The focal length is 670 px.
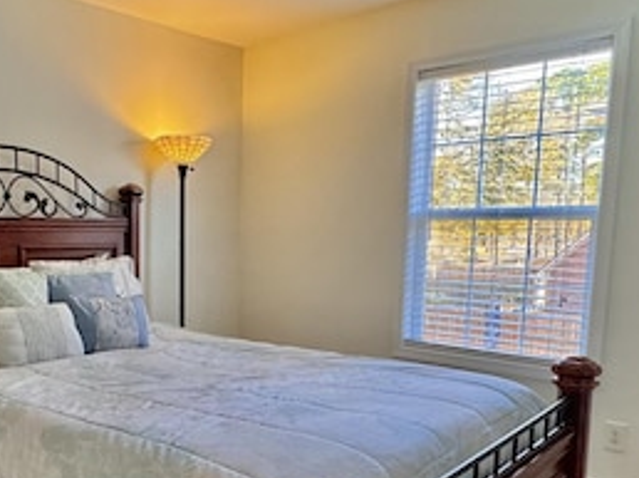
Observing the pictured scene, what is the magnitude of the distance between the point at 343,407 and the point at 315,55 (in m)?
2.80

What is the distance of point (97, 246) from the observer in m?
3.48

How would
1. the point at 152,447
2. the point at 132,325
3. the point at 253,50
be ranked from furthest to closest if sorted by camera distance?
the point at 253,50 → the point at 132,325 → the point at 152,447

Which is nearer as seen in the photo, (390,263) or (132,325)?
(132,325)

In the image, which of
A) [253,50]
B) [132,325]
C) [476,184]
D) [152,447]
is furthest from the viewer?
[253,50]

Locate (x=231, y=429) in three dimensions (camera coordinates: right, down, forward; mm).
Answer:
(-227, 478, 1628)

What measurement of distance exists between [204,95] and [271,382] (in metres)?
2.54

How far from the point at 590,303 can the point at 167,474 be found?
8.26 feet

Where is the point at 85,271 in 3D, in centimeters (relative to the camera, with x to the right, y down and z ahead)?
(-110, 15, 297)

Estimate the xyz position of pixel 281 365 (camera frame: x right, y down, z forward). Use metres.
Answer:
(-0.17, 0.49, 2.55)

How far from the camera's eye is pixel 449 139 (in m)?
3.82

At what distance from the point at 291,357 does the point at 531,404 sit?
87 centimetres

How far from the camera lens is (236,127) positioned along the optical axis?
4.52 metres

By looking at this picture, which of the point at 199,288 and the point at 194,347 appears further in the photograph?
the point at 199,288

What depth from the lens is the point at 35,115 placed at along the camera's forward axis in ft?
10.7

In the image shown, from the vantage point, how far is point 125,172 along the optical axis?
3.76m

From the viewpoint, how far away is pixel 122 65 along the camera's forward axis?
12.3 feet

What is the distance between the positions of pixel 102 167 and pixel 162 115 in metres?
0.55

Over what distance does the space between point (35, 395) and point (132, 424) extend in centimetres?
47

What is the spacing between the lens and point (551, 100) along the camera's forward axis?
357cm

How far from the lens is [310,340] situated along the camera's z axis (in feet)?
13.8

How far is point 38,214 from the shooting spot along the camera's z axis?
10.7 feet
